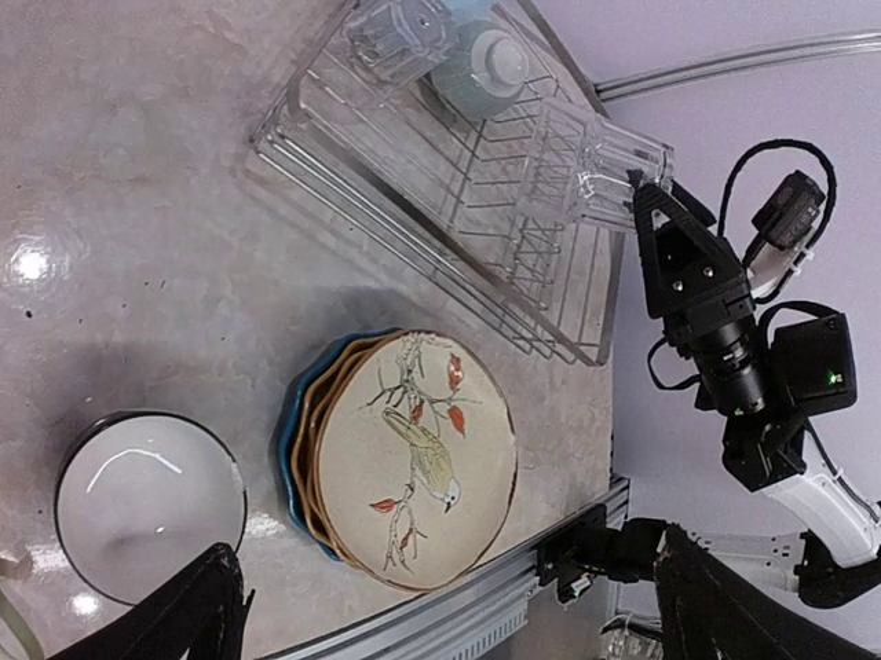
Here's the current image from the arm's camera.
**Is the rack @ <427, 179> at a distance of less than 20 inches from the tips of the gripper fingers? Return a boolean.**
true

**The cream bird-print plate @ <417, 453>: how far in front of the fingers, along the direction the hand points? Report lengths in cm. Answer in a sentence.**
Measured along the approach axis, the fingertips are short of the cream bird-print plate @ <417, 453> by 22.5 centimeters.

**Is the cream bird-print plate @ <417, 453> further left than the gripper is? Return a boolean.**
true

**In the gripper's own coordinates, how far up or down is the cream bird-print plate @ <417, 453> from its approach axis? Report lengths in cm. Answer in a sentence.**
The TCP, moving up or down in the gripper's frame to center on the cream bird-print plate @ <417, 453>, needs to go 15.8 centimeters down.

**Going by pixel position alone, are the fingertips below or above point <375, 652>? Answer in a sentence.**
The fingertips appear above point <375, 652> in the picture.

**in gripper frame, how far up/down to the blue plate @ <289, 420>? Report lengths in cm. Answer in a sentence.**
For the arm to point straight at the blue plate @ <289, 420>, its up/down shift in the gripper's frame is 11.0 centimeters down.

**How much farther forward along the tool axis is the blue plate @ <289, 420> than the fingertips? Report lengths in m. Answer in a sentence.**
Only counting the approach direction, the blue plate @ <289, 420> is forward of the fingertip plane by 0.200 meters.

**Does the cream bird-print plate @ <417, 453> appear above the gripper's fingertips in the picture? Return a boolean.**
True.

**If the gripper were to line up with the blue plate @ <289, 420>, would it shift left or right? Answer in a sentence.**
For alignment with the blue plate @ <289, 420>, the direction of travel is left.

